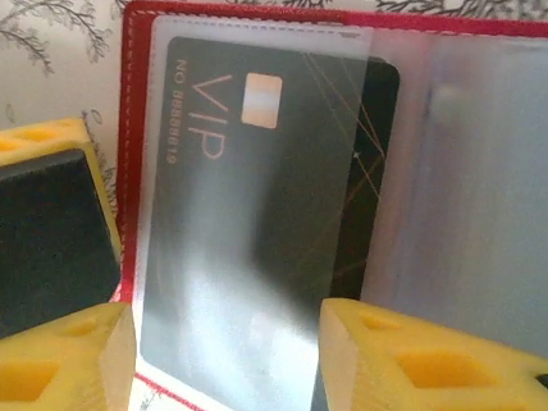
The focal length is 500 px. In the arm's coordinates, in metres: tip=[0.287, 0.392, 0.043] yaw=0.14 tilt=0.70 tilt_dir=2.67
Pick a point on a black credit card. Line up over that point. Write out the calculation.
Black credit card: at (273, 140)
Spot straight below the gripper: (284, 286)
Gap right in the picture ≈ -0.001 m
Gap up in the picture ≈ 0.033 m
Picture right, in the arm's axes = (cos(yaw), sin(yaw)) = (cos(0.14), sin(0.14)) = (0.990, 0.140)
Picture up, in the arm's axes = (-sin(yaw), cos(yaw)) = (-0.140, 0.990)
Move = gap right × picture right + gap up × picture up = -0.001 × (0.990, 0.140) + 0.033 × (-0.140, 0.990) = (-0.006, 0.033) m
Target = tip + move = (0.287, 0.392) + (-0.006, 0.033) = (0.281, 0.425) m
Length of the move = √((-0.006)² + 0.033²) = 0.034 m
Lined up to begin with (within 0.02 m)? 0.034 ≥ 0.02, so no
